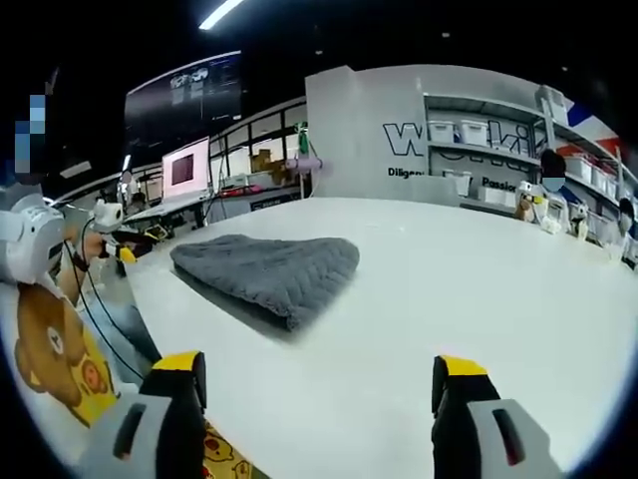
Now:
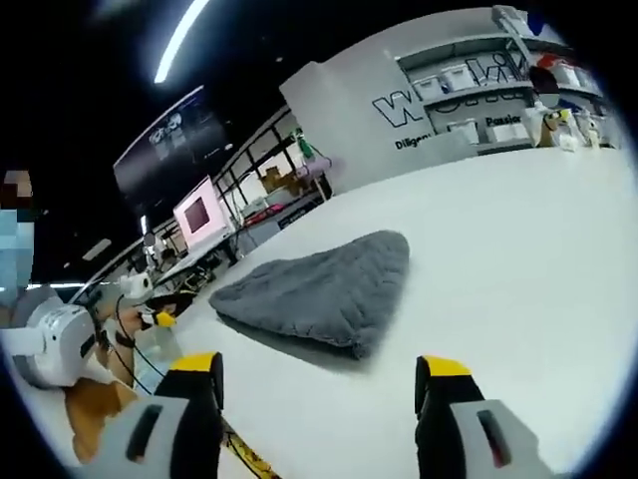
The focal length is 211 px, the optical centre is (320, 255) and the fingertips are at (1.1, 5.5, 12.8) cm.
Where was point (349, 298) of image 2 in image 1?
[295, 281]
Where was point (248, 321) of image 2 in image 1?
[203, 278]
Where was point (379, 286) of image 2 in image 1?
[323, 280]
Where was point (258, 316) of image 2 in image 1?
[215, 276]
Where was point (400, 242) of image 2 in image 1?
[353, 253]
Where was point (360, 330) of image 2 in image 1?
[297, 307]
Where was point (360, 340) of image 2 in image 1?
[294, 314]
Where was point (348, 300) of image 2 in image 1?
[294, 283]
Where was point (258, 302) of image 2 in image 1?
[218, 265]
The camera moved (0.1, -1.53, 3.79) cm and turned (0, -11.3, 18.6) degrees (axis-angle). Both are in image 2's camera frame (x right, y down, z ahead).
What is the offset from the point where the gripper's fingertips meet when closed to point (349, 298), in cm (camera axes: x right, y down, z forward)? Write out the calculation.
In image 1: (295, 281)
Lens distortion: too large to triangulate
Depth by eye ≈ 20.1 cm
Right of the camera = (x - centre x) · depth / focal length = (349 - 320) · 20.1 / 211 = 2.8 cm
Down from the camera = (y - centre y) · depth / focal length = (298 - 255) · 20.1 / 211 = 4.1 cm
From the fingertips = (right, down, depth) - fingertips = (2.8, 4.1, 20.1) - (1.1, 5.5, 12.8) = (1.7, -1.4, 7.3) cm
Would the fingertips close on that exact spot? no
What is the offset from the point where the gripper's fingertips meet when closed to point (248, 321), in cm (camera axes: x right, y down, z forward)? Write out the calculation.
In image 1: (203, 278)
Lens distortion: significant, but it mostly cancels in the depth
With the camera's turn undone = (203, 278) rotated by (0, 11.3, -18.6) degrees = (264, 303)
Shift in y = 303 - 321 = -18 px
Pixels from centre = 303 - 255 = 48 px
Depth = (focal length · move down - pixels from centre · move ahead) / shift = (211 · (-1.53) - 48 · 3.79) / (-18) = (-322.83 - 181.92) / (-18) = -504.75 / (-18) = 28.0 cm
Right of the camera ≈ -10.4 cm
Down from the camera ≈ 9.5 cm
From the fingertips = (right, down, depth) - fingertips = (-10.4, 9.5, 28.0) - (1.1, 5.5, 12.8) = (-11.5, 4.0, 15.2) cm
Would the fingertips close on that exact spot? no
